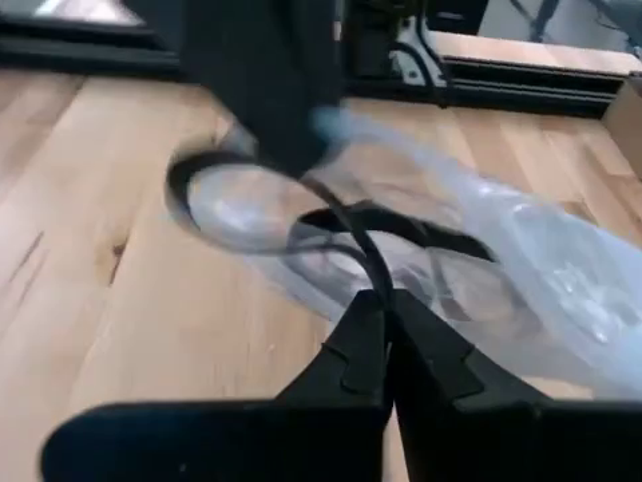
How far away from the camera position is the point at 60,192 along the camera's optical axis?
0.312 metres

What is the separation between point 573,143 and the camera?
41.0 cm

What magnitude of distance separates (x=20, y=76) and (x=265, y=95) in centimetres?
43.2

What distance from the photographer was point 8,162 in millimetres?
327

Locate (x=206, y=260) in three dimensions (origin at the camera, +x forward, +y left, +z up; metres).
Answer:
(0.280, 0.072, -0.012)

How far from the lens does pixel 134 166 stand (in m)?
0.335

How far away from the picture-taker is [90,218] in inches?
11.68

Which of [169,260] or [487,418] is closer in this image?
[487,418]

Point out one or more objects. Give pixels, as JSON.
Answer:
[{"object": "black rubber band", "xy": [323, 220]}, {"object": "thin black band strand", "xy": [377, 273]}, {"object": "bag", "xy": [538, 268]}]

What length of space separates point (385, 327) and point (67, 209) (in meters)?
0.287

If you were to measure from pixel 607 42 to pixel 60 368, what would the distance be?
120.96 inches

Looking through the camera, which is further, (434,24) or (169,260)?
(434,24)

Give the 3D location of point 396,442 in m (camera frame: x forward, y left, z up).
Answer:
(0.213, -0.038, -0.100)

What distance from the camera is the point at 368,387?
0.061 m

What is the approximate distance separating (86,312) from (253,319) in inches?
3.62

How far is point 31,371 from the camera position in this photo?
226 mm

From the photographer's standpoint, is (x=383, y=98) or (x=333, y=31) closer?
(x=333, y=31)

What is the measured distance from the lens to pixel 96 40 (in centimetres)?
43.4
